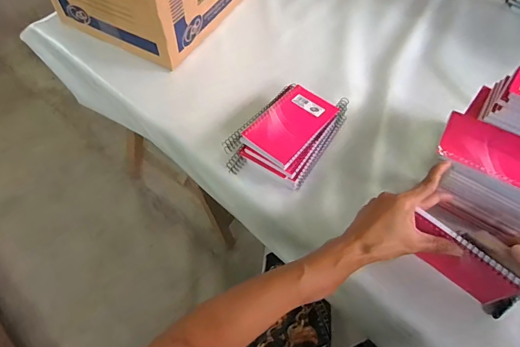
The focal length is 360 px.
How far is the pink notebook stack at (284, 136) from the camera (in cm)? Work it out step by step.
Endpoints: (296, 83), (234, 174)
Real span ≈ 16.4 cm
Apparent span = √((296 − 234)² + (174 − 83)²) = 110 px
Distance = focal length × real span ÷ apparent span = 360 × 16.4 ÷ 110 = 53.7 cm
